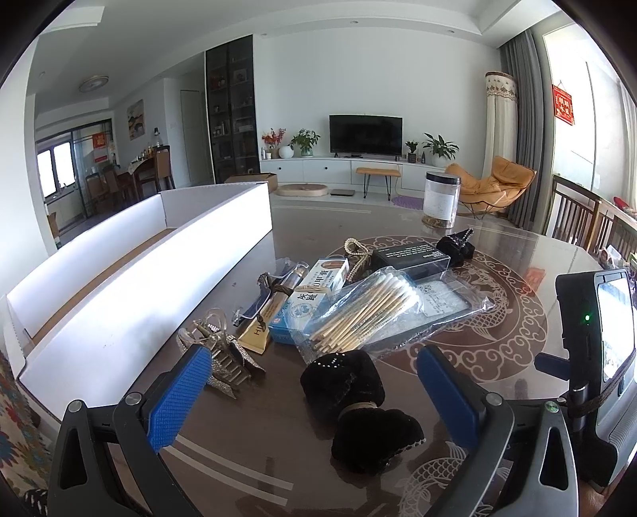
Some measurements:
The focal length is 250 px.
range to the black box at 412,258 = 31.3 cm
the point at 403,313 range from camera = 23.4 cm
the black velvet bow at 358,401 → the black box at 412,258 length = 22.1 cm
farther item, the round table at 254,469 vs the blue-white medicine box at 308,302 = the blue-white medicine box
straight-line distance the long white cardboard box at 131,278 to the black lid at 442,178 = 56.6 cm
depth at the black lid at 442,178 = 44.8 cm
